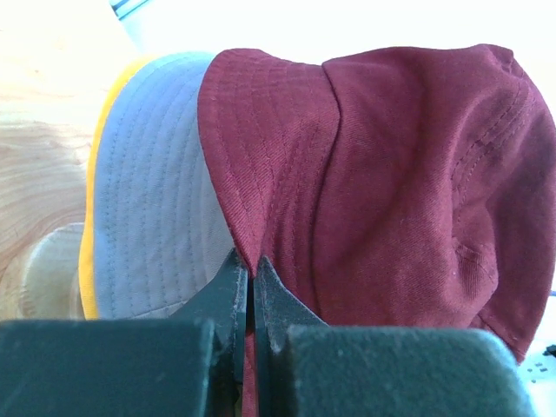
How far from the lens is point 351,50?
2.273ft

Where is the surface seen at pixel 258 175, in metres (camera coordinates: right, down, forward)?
(-0.007, -0.011, 0.128)

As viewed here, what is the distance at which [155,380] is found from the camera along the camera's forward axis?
0.03 meters

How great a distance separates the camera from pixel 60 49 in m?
0.38

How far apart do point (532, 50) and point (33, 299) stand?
2.672 feet

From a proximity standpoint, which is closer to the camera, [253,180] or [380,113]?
[253,180]

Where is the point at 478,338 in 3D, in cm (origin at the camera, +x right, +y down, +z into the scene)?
(1.8, 1.2, 3.5)

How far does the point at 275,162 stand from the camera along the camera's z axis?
0.14 m

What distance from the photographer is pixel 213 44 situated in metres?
0.70

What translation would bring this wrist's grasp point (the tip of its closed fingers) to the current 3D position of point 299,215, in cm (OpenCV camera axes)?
(1.9, -1.7, 0.1)

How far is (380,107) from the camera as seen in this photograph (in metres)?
0.17

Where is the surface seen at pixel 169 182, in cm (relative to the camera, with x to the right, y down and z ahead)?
(-4.3, -1.0, 14.6)

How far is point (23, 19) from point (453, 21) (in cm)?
65.6

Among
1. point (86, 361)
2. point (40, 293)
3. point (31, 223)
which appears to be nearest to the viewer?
point (86, 361)

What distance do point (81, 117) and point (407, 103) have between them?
0.32 metres

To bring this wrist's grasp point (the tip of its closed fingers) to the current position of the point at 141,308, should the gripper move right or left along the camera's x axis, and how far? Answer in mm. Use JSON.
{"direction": "left", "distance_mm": 41}

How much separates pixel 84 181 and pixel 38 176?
5.3cm

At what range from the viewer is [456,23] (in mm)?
673

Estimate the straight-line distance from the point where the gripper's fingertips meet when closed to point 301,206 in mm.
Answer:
29

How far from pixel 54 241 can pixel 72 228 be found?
26 mm

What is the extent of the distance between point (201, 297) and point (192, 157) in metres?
0.07

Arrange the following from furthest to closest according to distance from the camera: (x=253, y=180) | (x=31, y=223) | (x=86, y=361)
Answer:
1. (x=31, y=223)
2. (x=253, y=180)
3. (x=86, y=361)

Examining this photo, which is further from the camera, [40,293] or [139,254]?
[40,293]

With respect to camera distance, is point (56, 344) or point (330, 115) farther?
point (330, 115)

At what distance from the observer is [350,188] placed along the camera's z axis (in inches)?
6.17

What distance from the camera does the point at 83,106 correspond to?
0.38 metres

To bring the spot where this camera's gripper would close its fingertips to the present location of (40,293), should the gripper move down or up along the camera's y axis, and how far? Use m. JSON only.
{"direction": "down", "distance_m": 0.029}
